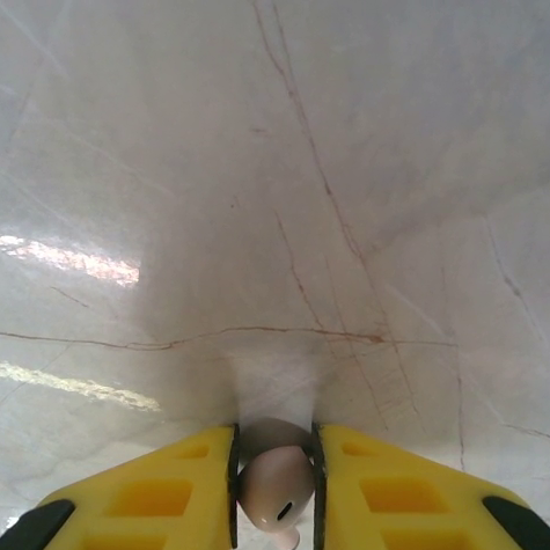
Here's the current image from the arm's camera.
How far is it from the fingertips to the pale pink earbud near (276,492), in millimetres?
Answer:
Approximately 8 millimetres.
